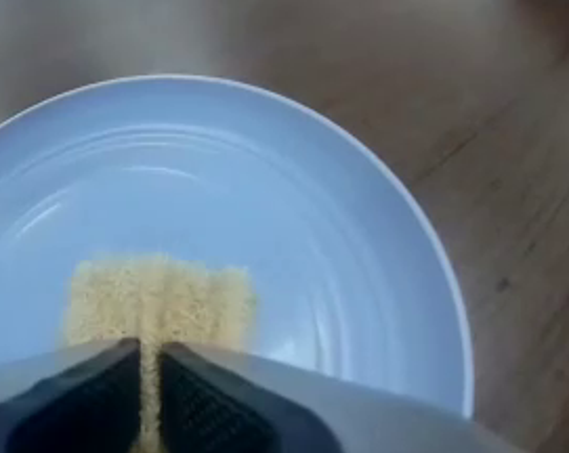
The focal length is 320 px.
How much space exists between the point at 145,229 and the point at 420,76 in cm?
20.3

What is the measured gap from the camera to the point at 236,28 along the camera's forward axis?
22.9 centimetres

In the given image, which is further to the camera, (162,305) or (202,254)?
(202,254)

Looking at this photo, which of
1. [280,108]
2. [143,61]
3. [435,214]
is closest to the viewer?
[280,108]

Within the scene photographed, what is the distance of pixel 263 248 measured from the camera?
0.140m

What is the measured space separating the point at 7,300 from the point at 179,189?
0.104 metres

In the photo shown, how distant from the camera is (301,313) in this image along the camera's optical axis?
12.9 cm

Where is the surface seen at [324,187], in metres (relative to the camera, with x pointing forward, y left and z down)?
(0.139, -0.017, -0.016)

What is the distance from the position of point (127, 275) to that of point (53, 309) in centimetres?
4.8

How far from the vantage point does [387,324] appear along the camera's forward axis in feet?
0.388

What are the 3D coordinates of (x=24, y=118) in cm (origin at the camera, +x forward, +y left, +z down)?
(12.1, 13.2, -5.7)

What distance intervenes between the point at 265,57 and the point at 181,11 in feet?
0.362

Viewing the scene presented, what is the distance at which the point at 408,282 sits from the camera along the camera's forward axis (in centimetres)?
11.8

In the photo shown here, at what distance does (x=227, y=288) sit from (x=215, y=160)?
66 mm

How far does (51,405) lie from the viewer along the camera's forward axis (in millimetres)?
53

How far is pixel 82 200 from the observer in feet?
0.463

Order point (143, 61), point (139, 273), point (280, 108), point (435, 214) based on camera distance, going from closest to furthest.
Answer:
point (139, 273) → point (280, 108) → point (435, 214) → point (143, 61)

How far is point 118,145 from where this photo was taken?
0.148 meters

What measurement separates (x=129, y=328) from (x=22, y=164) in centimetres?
11.2

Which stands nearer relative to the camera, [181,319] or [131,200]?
[181,319]

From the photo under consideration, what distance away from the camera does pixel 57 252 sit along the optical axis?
0.421 feet

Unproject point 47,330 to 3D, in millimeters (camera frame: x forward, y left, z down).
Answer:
(112, 99, 51)

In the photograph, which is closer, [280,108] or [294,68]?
[280,108]
